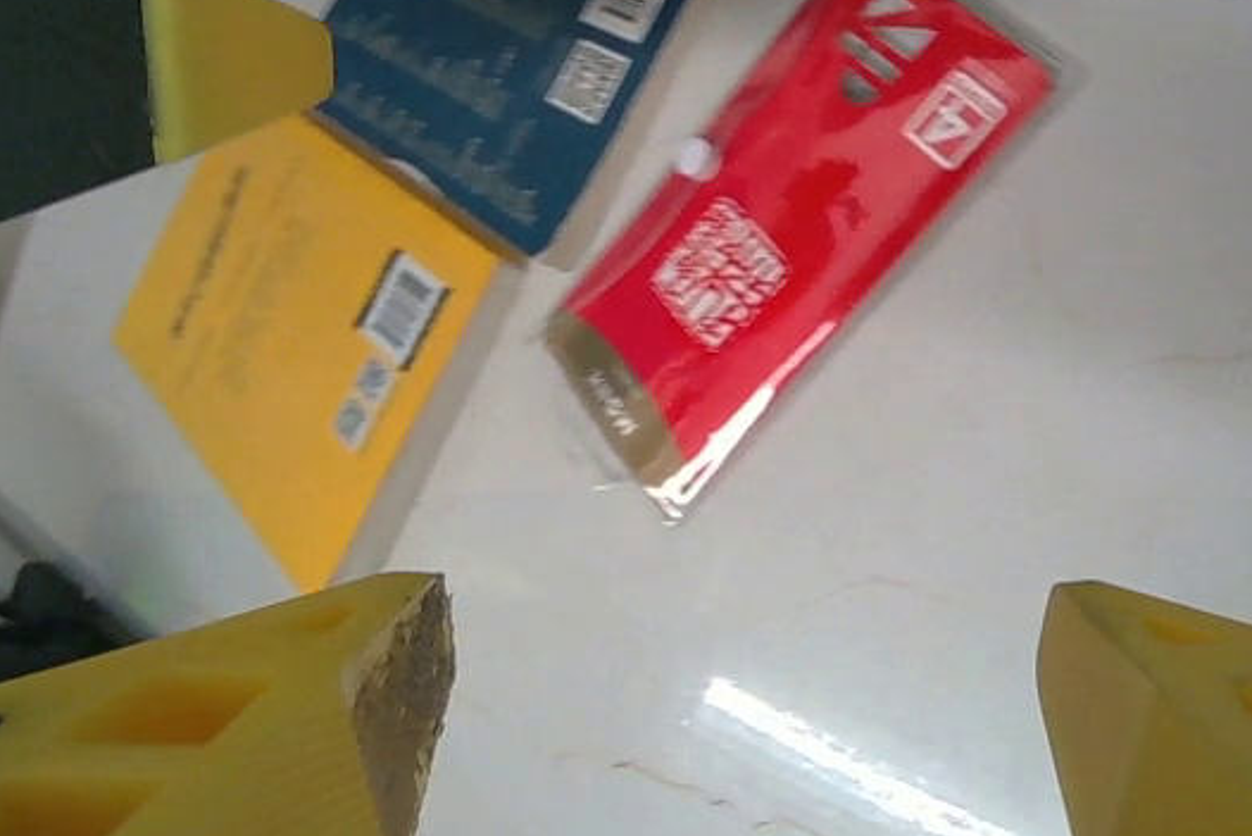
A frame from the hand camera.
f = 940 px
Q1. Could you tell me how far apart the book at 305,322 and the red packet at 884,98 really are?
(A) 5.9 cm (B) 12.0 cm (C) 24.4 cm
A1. C

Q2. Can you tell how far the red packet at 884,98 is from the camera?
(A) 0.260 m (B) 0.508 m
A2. A

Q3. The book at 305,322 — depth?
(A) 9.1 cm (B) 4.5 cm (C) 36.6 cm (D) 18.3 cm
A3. C

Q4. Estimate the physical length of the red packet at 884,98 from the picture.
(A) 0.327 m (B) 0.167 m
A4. B

